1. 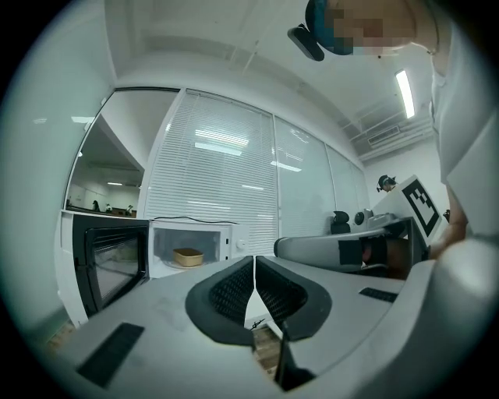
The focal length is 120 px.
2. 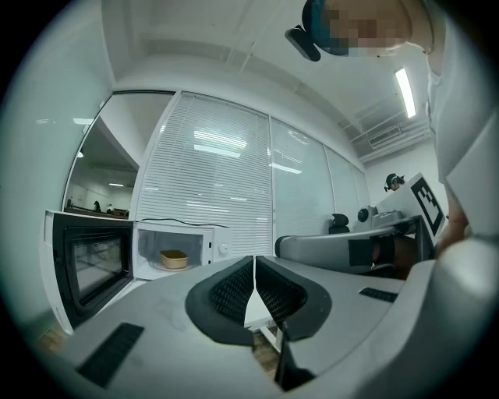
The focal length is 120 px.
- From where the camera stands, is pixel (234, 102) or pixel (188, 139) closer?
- Pixel (188, 139)
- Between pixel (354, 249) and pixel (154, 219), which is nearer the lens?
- Pixel (354, 249)
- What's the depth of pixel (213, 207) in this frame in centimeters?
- 86.4 centimeters
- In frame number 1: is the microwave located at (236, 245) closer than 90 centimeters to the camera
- Yes
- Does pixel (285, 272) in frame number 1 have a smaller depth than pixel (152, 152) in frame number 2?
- Yes
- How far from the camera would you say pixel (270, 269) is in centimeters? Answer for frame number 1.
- 8.4 centimeters
